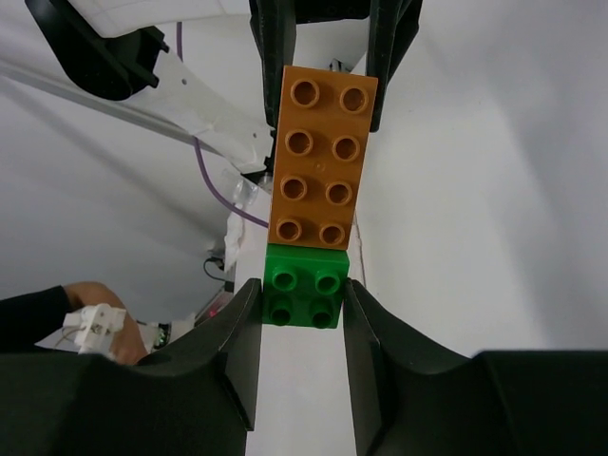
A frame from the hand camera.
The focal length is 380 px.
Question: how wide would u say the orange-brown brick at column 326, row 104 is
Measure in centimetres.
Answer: 3.1 cm

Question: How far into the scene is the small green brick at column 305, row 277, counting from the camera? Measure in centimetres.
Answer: 14.2 cm

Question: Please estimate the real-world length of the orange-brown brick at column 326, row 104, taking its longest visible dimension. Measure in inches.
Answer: 2.5 in

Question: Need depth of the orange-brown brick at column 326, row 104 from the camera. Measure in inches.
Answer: 5.0 in

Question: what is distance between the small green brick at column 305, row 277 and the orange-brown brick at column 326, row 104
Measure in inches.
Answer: 2.5 in

